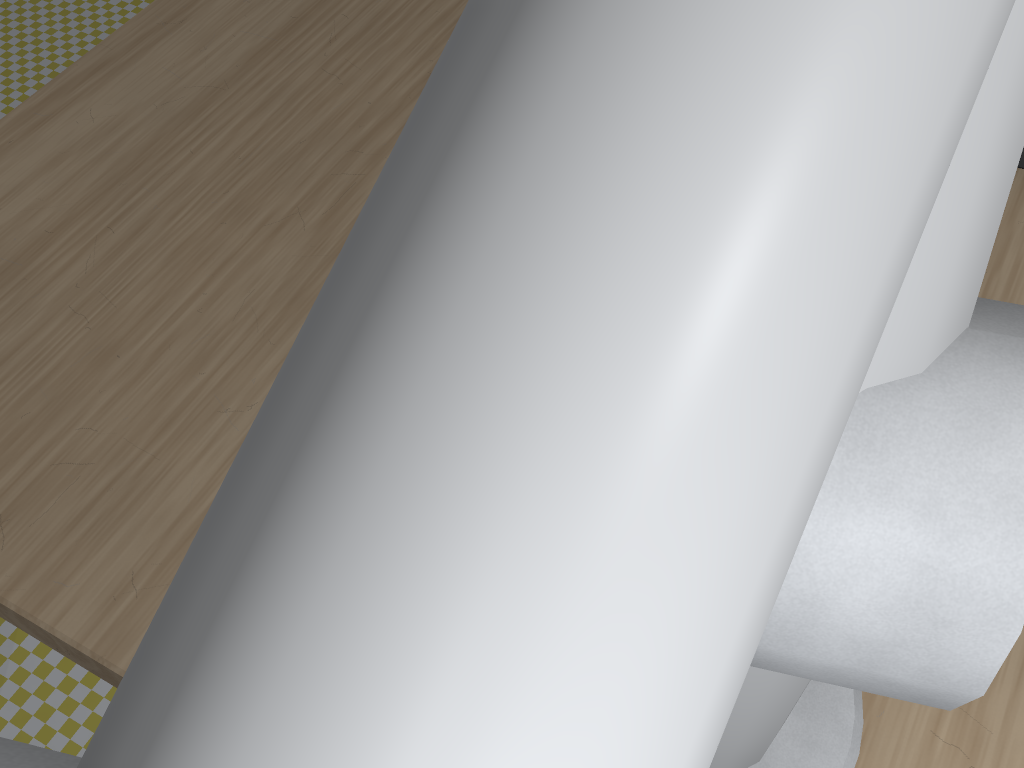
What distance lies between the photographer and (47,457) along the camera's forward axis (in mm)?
471

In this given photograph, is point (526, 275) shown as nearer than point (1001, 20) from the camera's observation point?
Yes

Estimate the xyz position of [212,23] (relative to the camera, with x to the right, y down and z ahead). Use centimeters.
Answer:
(-18.0, -21.7, 65.9)

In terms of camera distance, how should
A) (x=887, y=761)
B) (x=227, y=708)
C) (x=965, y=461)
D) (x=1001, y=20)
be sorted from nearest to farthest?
(x=227, y=708), (x=1001, y=20), (x=965, y=461), (x=887, y=761)

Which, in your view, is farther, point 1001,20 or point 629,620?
point 1001,20

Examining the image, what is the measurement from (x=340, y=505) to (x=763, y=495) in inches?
1.96

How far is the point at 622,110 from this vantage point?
12.8 centimetres

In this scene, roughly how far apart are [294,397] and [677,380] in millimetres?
47

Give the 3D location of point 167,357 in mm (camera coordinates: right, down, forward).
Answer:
(-159, -12, 505)

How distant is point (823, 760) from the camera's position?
36.4cm

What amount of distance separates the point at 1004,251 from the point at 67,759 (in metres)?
0.526

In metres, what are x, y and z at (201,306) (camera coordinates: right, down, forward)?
(-0.149, -0.037, 0.524)

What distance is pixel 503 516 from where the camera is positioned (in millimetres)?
117

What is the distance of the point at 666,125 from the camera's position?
5.00 inches

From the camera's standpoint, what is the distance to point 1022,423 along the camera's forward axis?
221 millimetres

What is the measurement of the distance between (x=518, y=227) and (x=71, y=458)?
0.397 meters

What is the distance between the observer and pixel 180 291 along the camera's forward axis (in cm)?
53.0

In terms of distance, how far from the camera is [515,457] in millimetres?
119

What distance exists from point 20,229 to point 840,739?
44.9 cm

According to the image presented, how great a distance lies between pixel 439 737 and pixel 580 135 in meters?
0.069

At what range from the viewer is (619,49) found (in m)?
0.130

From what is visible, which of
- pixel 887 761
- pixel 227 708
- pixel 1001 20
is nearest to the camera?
pixel 227 708
